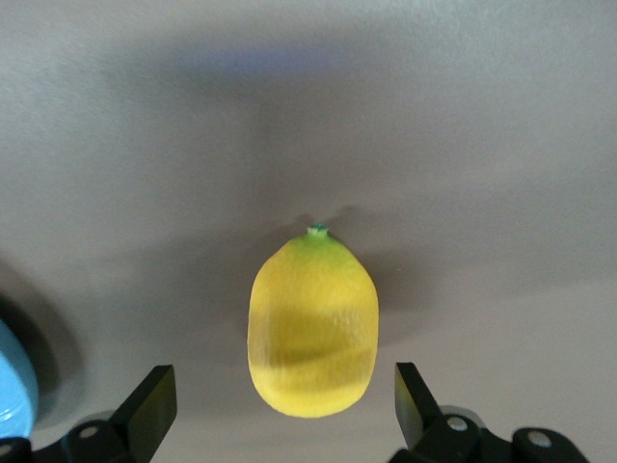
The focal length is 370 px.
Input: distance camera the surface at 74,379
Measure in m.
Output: Estimated at 0.261 meters.
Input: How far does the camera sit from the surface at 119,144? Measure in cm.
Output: 17.5 centimeters, roughly.
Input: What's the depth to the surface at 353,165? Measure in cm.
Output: Close to 17.0 centimeters.
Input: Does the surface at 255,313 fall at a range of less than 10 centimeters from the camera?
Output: no
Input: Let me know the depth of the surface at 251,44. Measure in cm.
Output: The camera is 15.0 centimeters from the surface at 251,44.
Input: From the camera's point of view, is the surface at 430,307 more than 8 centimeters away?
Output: yes
